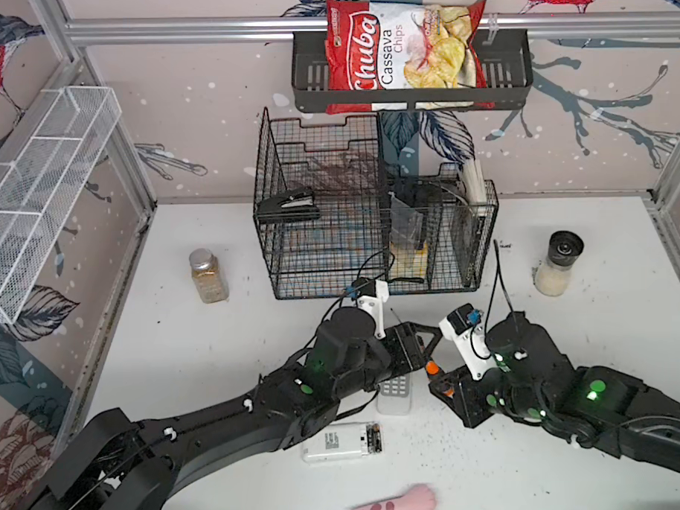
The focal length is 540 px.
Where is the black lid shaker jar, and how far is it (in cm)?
(552, 278), 102.9 cm
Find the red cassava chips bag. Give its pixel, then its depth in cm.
(370, 46), 87.9 cm
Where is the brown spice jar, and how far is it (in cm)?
(210, 284), 101.8 cm
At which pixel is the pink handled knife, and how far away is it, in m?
(414, 502), 0.804 m
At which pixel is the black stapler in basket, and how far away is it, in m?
(300, 207), 0.909 m
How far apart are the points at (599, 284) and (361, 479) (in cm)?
60.2
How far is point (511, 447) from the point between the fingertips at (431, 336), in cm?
24.0
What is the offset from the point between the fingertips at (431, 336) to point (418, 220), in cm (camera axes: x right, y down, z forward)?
-0.7, -18.3, 17.0
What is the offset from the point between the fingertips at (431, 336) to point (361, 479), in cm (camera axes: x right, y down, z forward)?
-10.8, 23.1, 3.8
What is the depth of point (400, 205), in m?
0.99
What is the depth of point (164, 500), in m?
0.44
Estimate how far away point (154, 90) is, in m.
1.07
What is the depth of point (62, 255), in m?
0.97
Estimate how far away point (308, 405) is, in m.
0.62
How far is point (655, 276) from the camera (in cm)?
109.8
